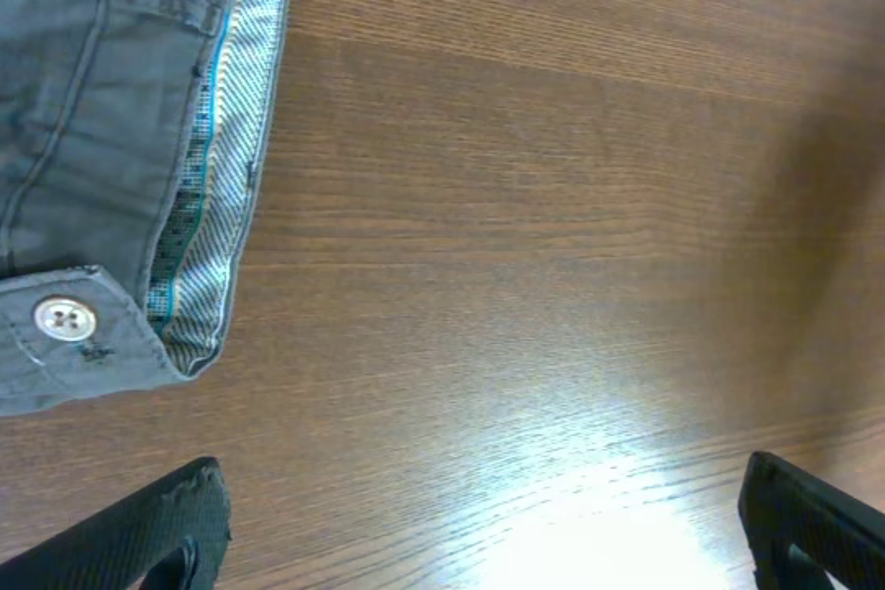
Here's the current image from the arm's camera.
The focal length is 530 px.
**with the garment at (120, 87) as reference, is the small metal button up or down in the image
Format: JSON**
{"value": "down"}

**Horizontally in the frame, is the hand to the right or left of the small metal button? Format: JSON**
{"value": "right"}

**What direction should the gripper shift laterally to get closer to the garment at (120, 87)? Format: JSON**
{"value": "left"}

